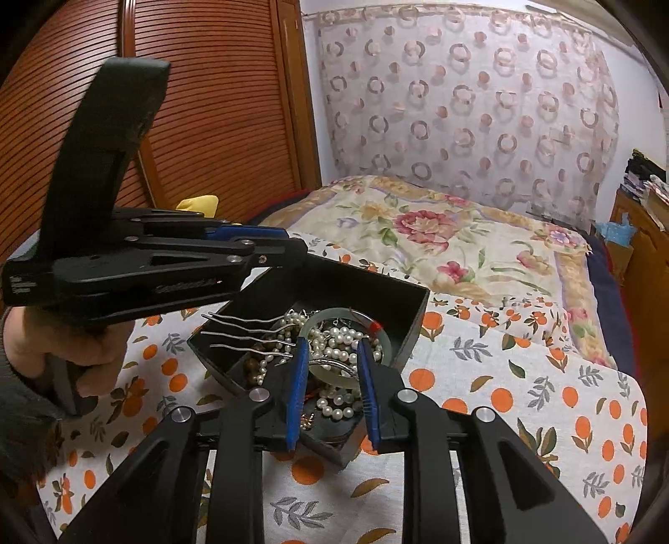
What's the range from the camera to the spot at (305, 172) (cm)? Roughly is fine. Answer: 131 centimeters
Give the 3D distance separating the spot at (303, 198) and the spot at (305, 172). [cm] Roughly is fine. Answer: 21 centimeters
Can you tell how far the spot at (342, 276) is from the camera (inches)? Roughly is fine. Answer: 8 inches
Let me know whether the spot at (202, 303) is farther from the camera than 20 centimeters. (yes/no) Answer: no
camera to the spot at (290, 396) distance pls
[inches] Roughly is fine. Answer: 3 inches
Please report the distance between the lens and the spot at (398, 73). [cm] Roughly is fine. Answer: 142 centimeters
